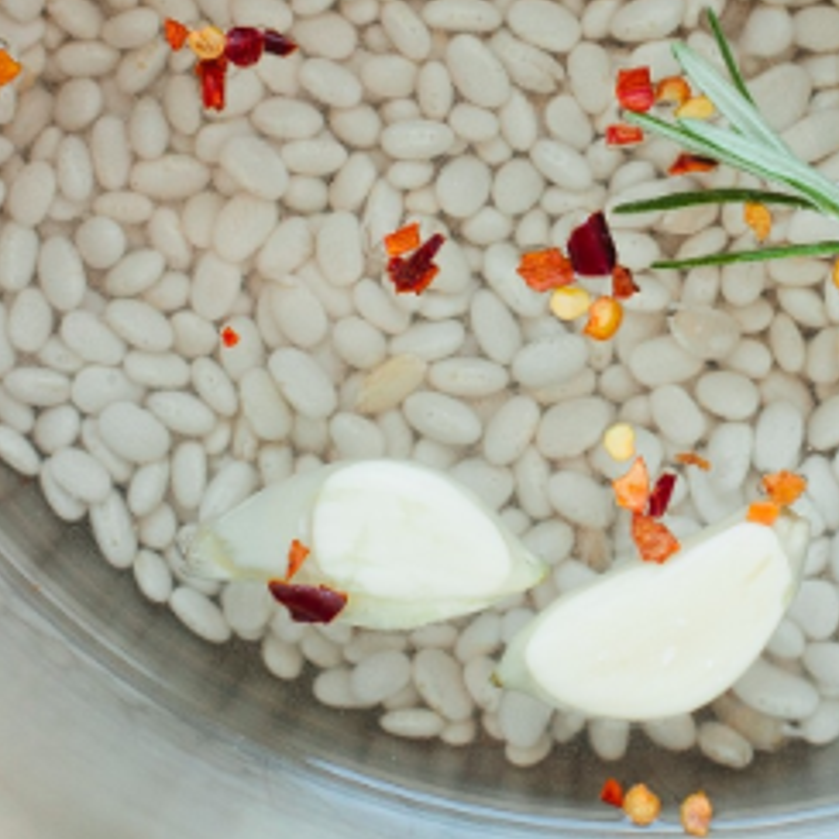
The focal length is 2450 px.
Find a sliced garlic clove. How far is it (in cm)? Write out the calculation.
Position in the image: (379, 541)
Edges: (214, 524), (545, 565)
Size in pixels = sqrt((545 - 214)^2 + (565 - 524)^2) = 334 px
Real size ≈ 3.6 cm
Distance = focal length * real size / size in pixels = 2450 * 3.6 / 334 = 26.4 cm
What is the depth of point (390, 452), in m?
0.275
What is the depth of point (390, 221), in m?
0.274
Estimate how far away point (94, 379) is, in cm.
27.3
